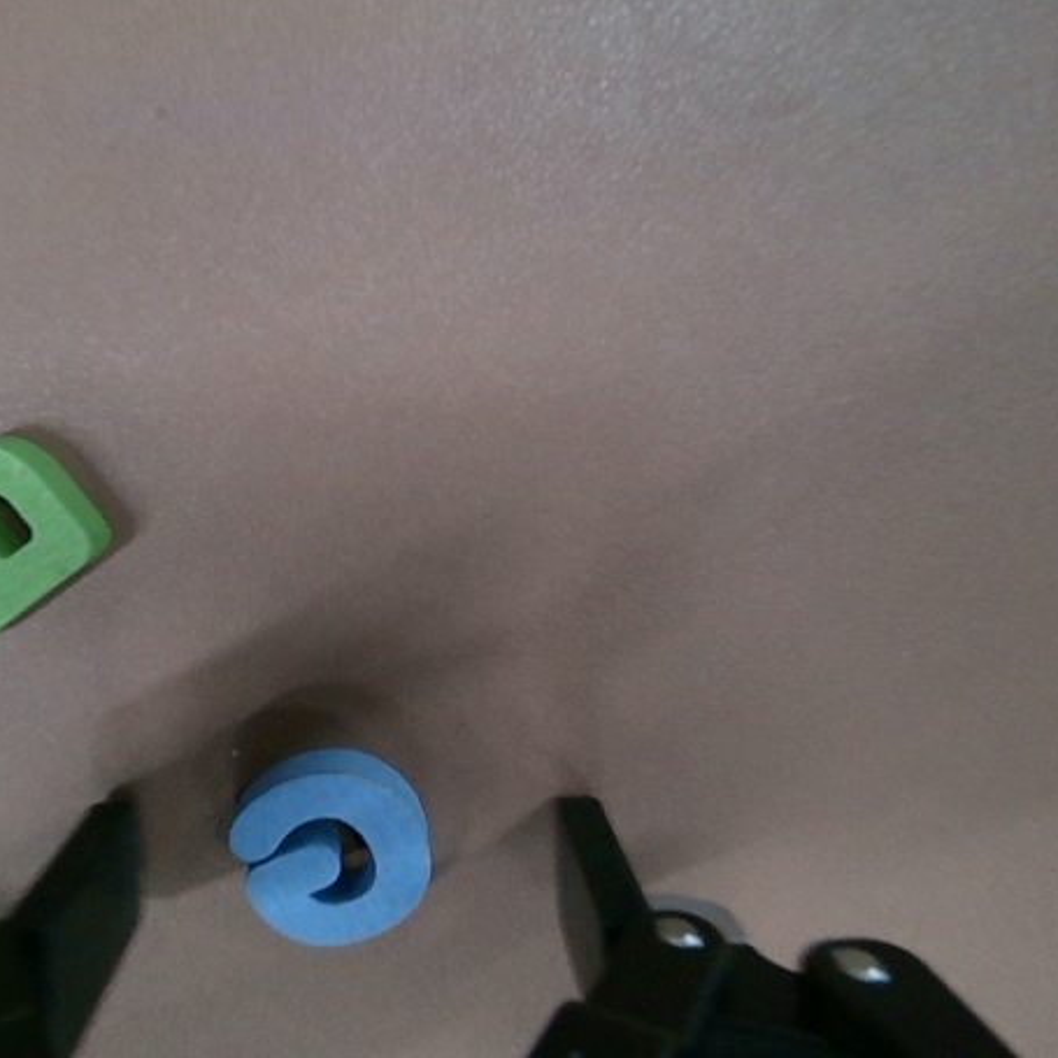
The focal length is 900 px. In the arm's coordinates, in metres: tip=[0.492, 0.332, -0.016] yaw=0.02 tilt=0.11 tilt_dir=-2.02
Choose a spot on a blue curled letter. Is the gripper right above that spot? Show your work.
Blue curled letter: at (331, 845)
Spot straight below the gripper: (346, 831)
Offset right in the image ≈ -0.001 m
Offset up in the image ≈ 0.007 m
Image right, in the arm's axes = (cos(yaw), sin(yaw)) = (cos(0.02), sin(0.02)) = (1.000, 0.020)
Image up, in the arm's axes = (-sin(yaw), cos(yaw)) = (-0.020, 1.000)
Move = offset right × image right + offset up × image up = -0.001 × (1.000, 0.020) + 0.007 × (-0.020, 1.000) = (-0.001, 0.007) m
Target = tip + move = (0.492, 0.332) + (-0.001, 0.007) = (0.491, 0.339) m
Distance to move = √((-0.001)² + 0.007²) = 0.007 m
Lined up (within 0.02 m)? 0.007 < 0.02, so yes
